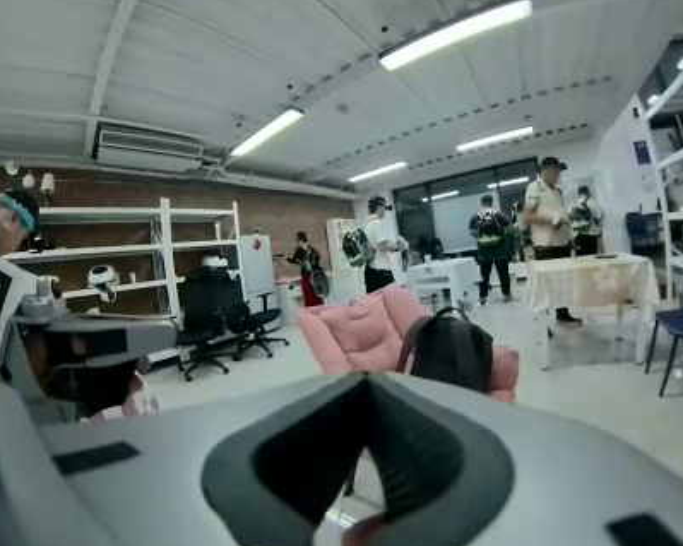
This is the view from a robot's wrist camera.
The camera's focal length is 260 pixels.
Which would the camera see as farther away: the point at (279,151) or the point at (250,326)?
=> The point at (279,151).
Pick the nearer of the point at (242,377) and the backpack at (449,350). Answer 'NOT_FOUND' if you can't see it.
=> The backpack at (449,350).
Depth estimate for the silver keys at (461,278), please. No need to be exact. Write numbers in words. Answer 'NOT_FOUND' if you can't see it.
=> NOT_FOUND
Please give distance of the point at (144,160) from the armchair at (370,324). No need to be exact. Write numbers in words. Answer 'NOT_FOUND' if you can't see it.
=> Three hundred fifty-one centimetres.
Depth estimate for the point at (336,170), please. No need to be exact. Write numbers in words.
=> Four hundred seventy-four centimetres.
